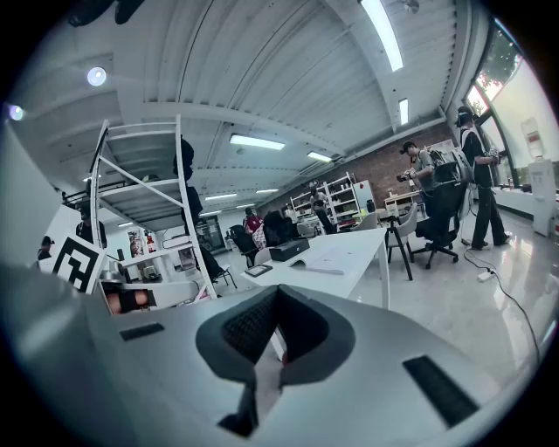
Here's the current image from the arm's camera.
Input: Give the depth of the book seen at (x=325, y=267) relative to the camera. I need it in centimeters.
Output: I'd estimate 49.2 centimeters.
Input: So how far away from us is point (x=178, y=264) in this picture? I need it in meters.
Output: Looks like 4.742 meters.
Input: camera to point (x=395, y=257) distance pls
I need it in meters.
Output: About 1.577 meters.
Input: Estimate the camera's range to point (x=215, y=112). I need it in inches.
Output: About 56.7 inches from the camera.
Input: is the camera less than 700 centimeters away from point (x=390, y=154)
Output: Yes
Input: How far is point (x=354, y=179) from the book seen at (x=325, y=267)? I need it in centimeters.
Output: I get 473.1 centimeters.
